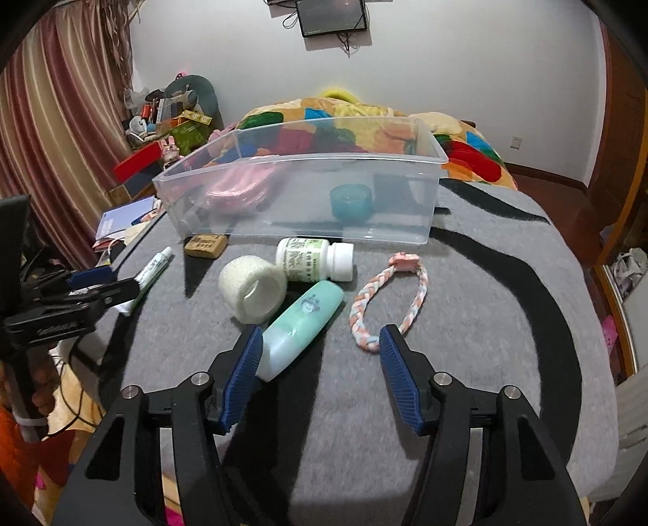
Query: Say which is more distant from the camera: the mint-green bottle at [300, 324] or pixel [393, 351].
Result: the mint-green bottle at [300, 324]
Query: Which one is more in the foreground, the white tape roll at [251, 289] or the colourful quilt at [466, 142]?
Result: the white tape roll
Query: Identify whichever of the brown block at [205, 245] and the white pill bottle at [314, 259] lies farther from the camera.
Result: the brown block
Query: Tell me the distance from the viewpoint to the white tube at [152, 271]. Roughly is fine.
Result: around 20 cm
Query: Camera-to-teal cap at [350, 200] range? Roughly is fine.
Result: around 17 cm
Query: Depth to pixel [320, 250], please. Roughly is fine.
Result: around 16 cm
